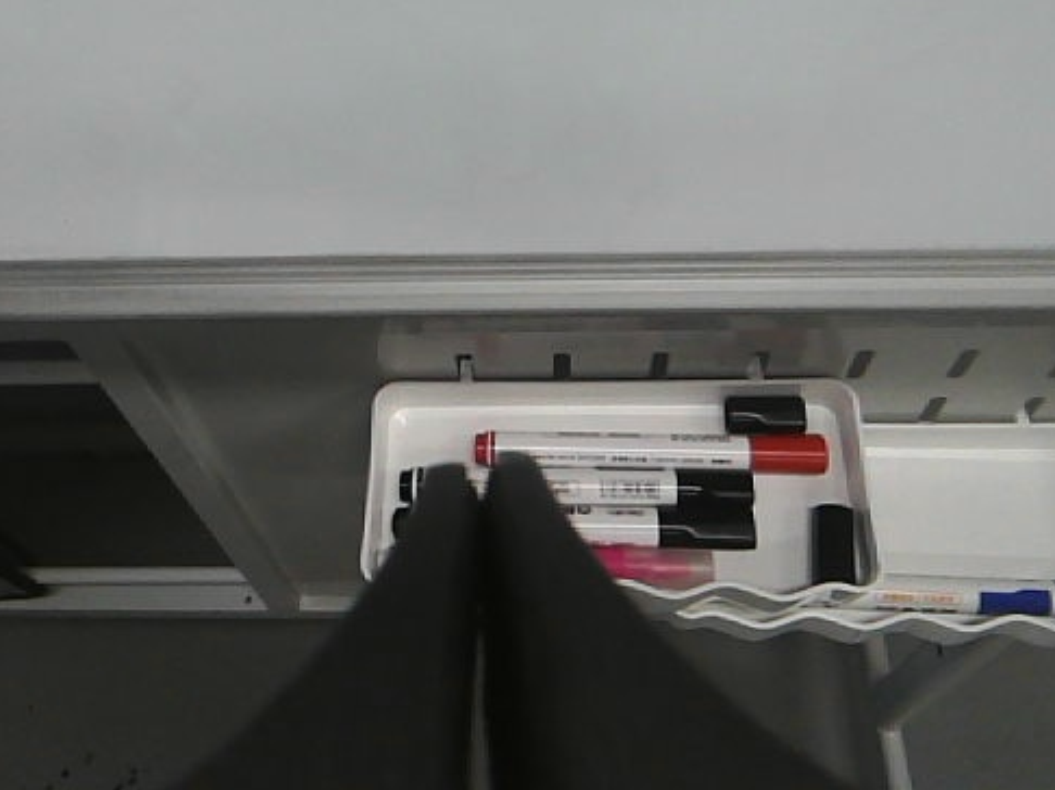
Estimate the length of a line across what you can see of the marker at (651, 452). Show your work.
Actual size ≈ 14.3 cm
Edge pixels: (474, 450), (828, 454)
Apparent size = sqrt((828 - 474)^2 + (454 - 450)^2) = 354 px
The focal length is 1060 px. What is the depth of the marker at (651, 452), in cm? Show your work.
Distance = focal length * actual size / apparent size = 1060 * 14.3 / 354 = 42.8 cm
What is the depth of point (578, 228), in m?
0.310
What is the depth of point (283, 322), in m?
0.328
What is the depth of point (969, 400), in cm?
45.2
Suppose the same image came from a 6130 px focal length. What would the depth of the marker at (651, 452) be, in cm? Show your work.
Distance = focal length * actual size / apparent size = 6130 * 14.3 / 354 = 247.6 cm
